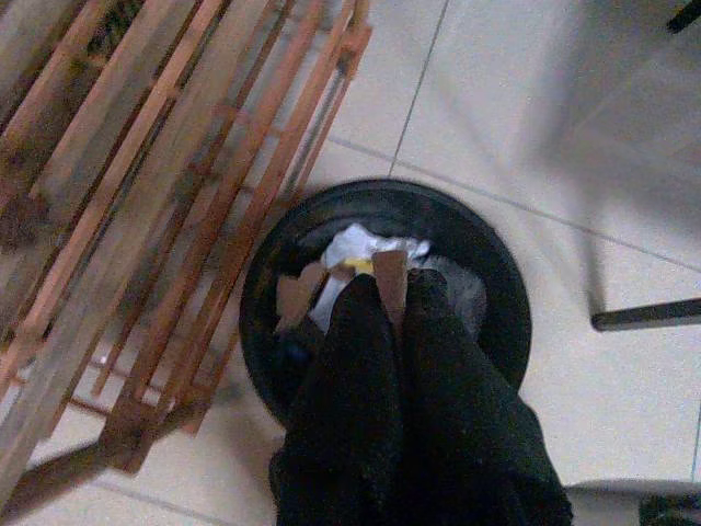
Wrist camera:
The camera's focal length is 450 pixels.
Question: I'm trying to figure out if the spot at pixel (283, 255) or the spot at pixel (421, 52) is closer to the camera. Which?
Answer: spot at pixel (283, 255)

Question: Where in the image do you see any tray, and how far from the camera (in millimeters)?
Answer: not in view

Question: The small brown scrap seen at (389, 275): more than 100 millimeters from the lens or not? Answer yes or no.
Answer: no

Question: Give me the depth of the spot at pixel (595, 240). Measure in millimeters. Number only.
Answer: 717

